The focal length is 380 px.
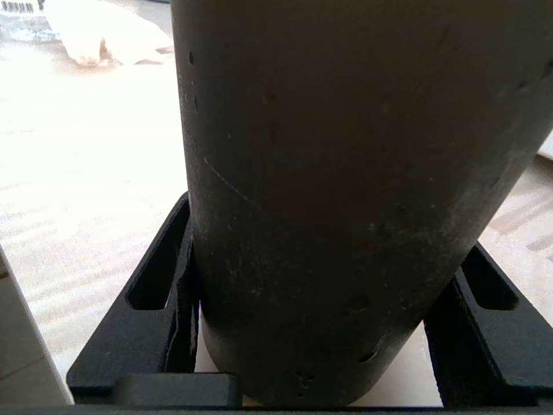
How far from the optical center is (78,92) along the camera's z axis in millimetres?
317

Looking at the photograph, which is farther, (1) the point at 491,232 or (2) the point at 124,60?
(2) the point at 124,60

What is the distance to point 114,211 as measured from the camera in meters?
0.191

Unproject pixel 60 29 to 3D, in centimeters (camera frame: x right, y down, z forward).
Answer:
(-21.1, -17.4, 36.4)

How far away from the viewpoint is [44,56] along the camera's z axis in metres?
0.385

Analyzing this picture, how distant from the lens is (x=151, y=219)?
0.188m

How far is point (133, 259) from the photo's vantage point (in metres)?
0.164

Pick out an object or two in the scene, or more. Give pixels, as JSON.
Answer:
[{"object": "cup", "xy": [343, 202]}]

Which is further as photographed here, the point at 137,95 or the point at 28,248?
the point at 137,95

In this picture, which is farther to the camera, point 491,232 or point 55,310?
point 491,232

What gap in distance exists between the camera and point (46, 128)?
10.24 inches

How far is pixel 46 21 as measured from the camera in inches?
15.02

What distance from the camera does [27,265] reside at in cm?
15.7

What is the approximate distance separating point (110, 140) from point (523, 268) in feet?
0.836

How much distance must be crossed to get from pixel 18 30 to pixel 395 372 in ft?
1.643

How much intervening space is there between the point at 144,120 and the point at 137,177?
0.283 ft

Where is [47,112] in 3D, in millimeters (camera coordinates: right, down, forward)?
(-173, -72, 281)

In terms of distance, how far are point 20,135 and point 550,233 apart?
1.088ft
